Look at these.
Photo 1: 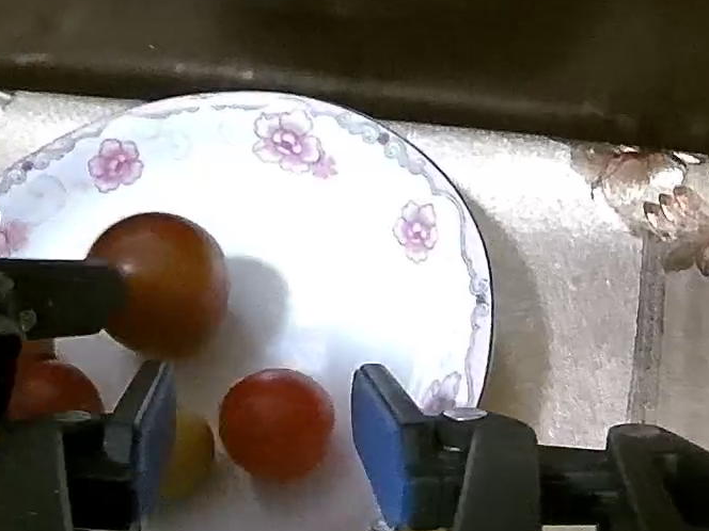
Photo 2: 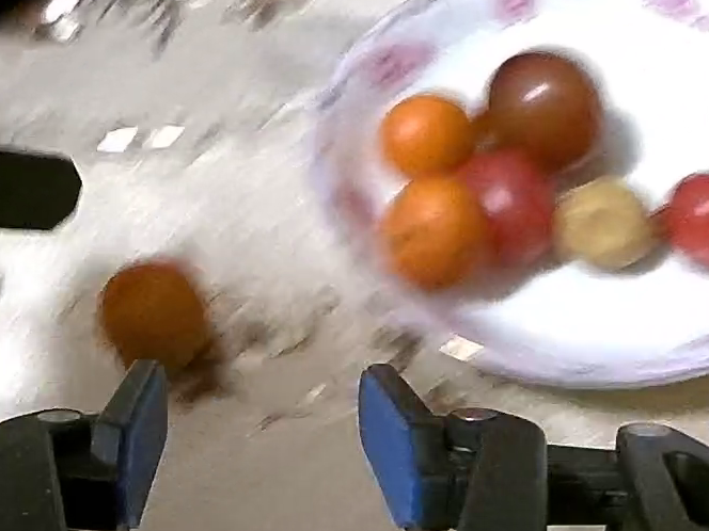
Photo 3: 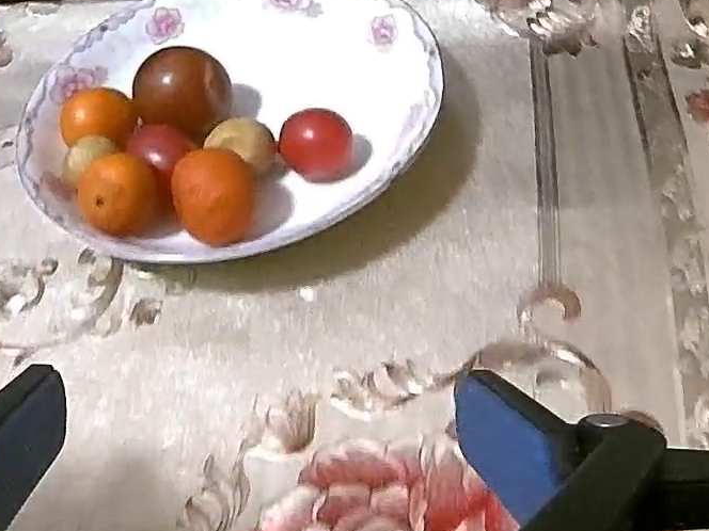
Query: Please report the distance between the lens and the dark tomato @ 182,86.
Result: 12.6 in
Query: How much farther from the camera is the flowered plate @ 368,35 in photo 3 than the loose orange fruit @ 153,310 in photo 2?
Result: 4.9 in
